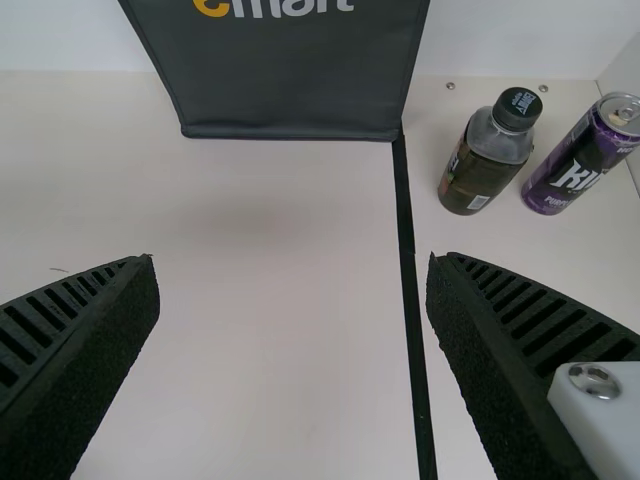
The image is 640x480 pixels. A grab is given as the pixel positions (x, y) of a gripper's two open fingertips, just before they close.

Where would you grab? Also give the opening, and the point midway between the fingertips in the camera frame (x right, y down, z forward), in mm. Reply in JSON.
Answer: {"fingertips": [[467, 105], [538, 153]], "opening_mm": 83, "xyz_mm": [176, -108, 380]}

